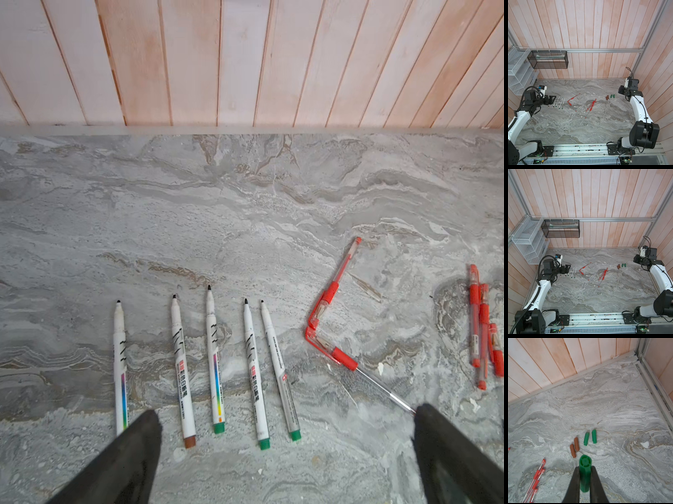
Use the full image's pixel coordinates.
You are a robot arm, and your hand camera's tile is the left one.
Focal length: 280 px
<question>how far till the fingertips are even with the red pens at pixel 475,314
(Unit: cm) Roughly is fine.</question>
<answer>24 cm.</answer>
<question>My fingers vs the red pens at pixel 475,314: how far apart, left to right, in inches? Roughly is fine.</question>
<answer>10 in to the right.</answer>
